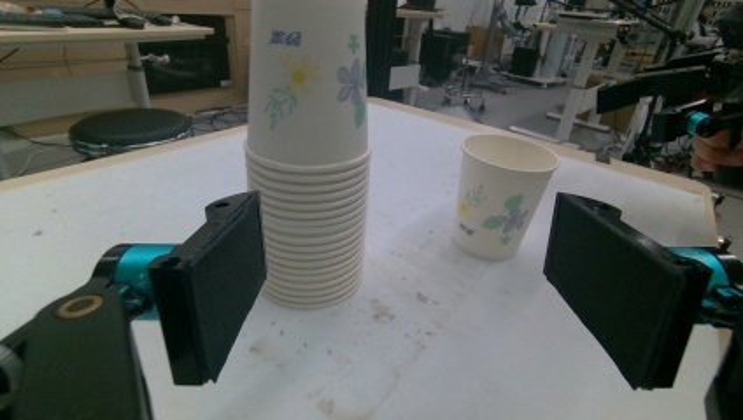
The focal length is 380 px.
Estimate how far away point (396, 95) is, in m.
3.005
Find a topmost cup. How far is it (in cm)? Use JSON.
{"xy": [307, 51], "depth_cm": 16.9}
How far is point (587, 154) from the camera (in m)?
0.590
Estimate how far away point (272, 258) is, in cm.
22.2
